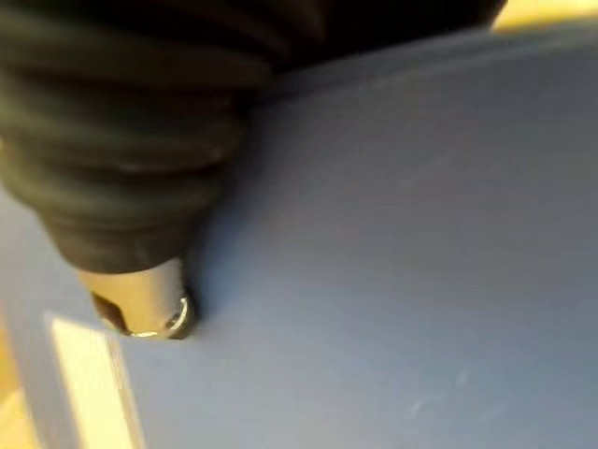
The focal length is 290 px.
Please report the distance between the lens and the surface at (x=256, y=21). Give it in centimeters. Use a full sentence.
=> The surface at (x=256, y=21) appears at a camera distance of 6.3 cm.
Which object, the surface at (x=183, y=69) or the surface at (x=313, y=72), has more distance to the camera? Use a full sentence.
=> Looking at the surface at (x=183, y=69) and the surface at (x=313, y=72), the one further back is the surface at (x=313, y=72).
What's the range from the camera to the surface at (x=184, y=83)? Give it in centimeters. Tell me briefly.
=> The surface at (x=184, y=83) is at a depth of 6.7 cm.
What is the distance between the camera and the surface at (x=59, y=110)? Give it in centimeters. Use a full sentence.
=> The z-distance from the camera to the surface at (x=59, y=110) is 9.7 cm.
